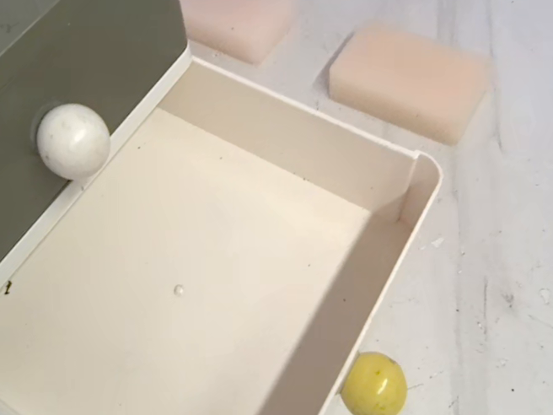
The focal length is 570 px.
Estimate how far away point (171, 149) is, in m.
0.352
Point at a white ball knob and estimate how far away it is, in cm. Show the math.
Pixel: (71, 136)
Edges: (36, 142), (109, 142)
Apparent span = 109 − 36 = 73 px
Physical span ≈ 2.8 cm
Depth = focal length × physical span / apparent span = 570 × 2.8 / 73 = 21.9 cm
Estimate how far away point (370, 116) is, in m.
0.462
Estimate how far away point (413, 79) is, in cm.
44.5
